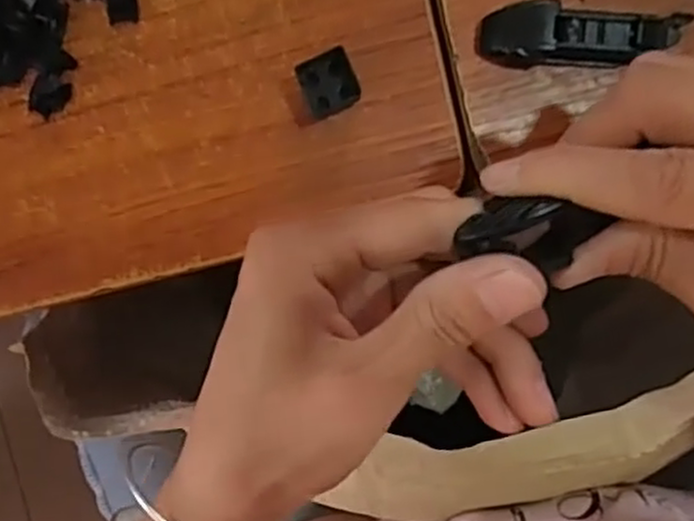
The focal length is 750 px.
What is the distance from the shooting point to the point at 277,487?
0.19 metres

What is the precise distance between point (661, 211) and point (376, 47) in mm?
148

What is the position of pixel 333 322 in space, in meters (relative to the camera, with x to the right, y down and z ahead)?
(-0.004, 0.017, 0.197)

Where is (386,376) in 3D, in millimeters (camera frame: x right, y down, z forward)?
(9, 28, 183)

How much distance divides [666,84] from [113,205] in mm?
201

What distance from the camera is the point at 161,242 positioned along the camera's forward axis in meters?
0.30

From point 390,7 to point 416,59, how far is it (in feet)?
0.07

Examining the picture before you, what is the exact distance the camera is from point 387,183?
0.30m

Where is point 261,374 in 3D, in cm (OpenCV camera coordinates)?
(-2.3, 3.0, 19.1)

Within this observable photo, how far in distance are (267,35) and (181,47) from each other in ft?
0.11

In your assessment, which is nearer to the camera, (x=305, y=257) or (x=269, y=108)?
(x=305, y=257)

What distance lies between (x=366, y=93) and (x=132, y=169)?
97 mm

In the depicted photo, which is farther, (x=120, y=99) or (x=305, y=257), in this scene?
(x=120, y=99)

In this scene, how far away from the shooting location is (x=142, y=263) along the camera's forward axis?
0.30m

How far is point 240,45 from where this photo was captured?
0.30 m

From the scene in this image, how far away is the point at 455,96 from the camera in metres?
0.30

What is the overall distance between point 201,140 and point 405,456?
14.8 centimetres

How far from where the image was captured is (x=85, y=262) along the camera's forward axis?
0.30 metres

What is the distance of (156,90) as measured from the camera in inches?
11.78

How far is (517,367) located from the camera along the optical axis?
20.9cm
